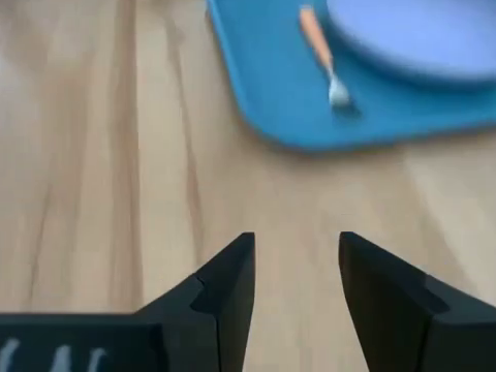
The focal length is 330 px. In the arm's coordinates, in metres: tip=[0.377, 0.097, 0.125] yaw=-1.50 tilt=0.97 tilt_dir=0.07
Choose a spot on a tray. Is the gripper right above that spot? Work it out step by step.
Tray: pixel (408, 110)
Going straight down, the gripper lands at: (279, 330)
Error right in the image ~ 0.135 m
Error up in the image ~ 0.211 m
Image right, in the arm's axes = (cos(yaw), sin(yaw)) = (cos(-1.50), sin(-1.50)) = (0.071, -0.997)
Image up, in the arm's axes = (-sin(yaw), cos(yaw)) = (0.997, 0.071)
Move = error right * image right + error up * image up = 0.135 * (0.071, -0.997) + 0.211 * (0.997, 0.071) = (0.220, -0.120) m
New position = tip + move = (0.377, 0.097) + (0.220, -0.120) = (0.597, -0.023) m
Length of the move = sqrt(0.220**2 + (-0.120)**2) = 0.251 m
Lined up (within 0.02 m)? 0.251 >= 0.02, so no
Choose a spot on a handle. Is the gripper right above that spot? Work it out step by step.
Handle: pixel (309, 22)
Going straight down, the gripper lands at: (279, 330)
Error right in the image ~ 0.042 m
Error up in the image ~ 0.344 m
Image right, in the arm's axes = (cos(yaw), sin(yaw)) = (cos(-1.50), sin(-1.50)) = (0.071, -0.997)
Image up, in the arm's axes = (-sin(yaw), cos(yaw)) = (0.997, 0.071)
Move = error right * image right + error up * image up = 0.042 * (0.071, -0.997) + 0.344 * (0.997, 0.071) = (0.346, -0.017) m
New position = tip + move = (0.377, 0.097) + (0.346, -0.017) = (0.723, 0.080) m
Length of the move = sqrt(0.346**2 + (-0.017)**2) = 0.346 m
Lined up (within 0.02 m)? 0.346 >= 0.02, so no
